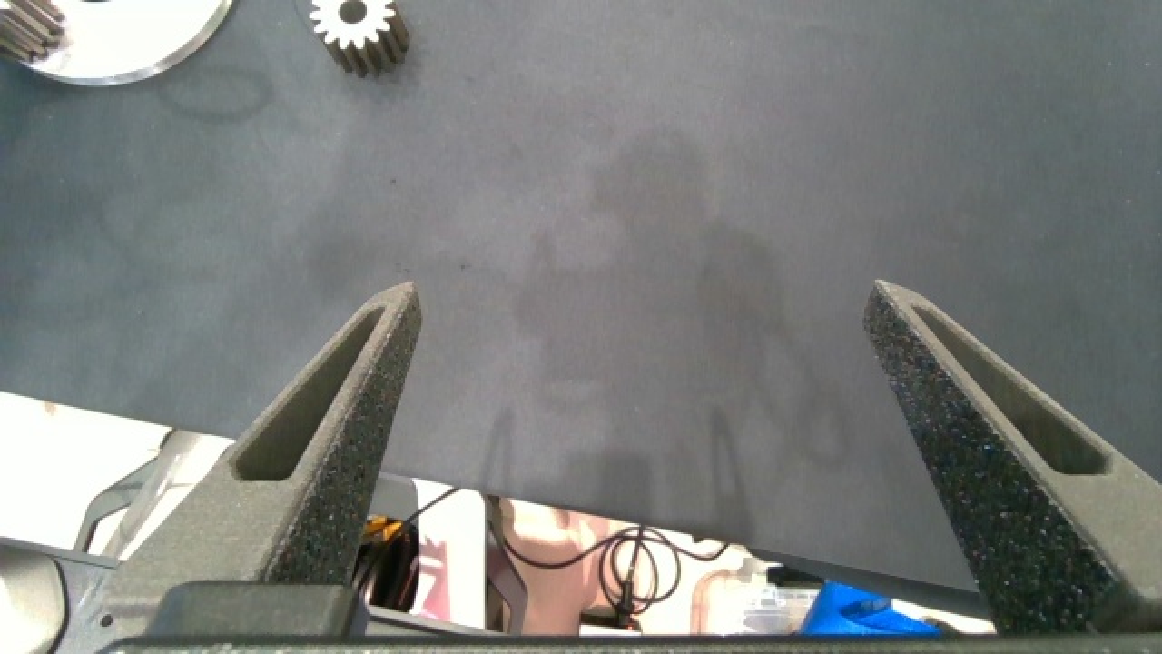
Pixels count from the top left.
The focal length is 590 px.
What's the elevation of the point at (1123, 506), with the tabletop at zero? Its height is 21.2 centimeters.
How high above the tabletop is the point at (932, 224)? It's 0.0 centimeters up.
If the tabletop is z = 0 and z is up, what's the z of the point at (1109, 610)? It's 21.7 centimeters up.
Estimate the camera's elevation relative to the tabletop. The camera is at 28.7 centimeters.
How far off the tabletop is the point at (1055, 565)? It's 21.0 centimeters up.
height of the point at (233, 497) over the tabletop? It's 21.0 centimeters up.
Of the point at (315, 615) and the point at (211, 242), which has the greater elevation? The point at (315, 615) is higher.
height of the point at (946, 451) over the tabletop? It's 18.8 centimeters up.
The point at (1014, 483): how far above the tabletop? Its height is 20.5 centimeters.
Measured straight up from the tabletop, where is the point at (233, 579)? Its height is 21.8 centimeters.
